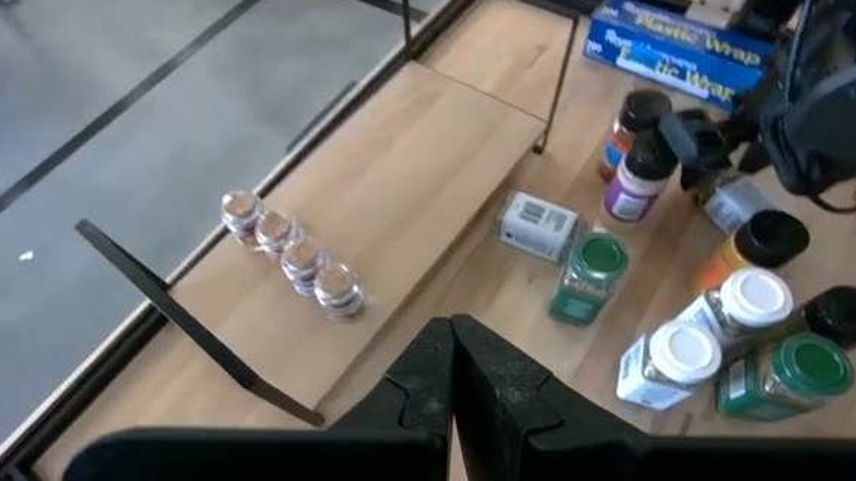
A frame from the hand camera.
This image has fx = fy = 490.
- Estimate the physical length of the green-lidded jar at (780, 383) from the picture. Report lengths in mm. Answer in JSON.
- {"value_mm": 105}
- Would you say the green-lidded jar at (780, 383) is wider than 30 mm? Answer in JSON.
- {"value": true}
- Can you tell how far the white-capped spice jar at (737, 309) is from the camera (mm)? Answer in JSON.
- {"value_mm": 367}
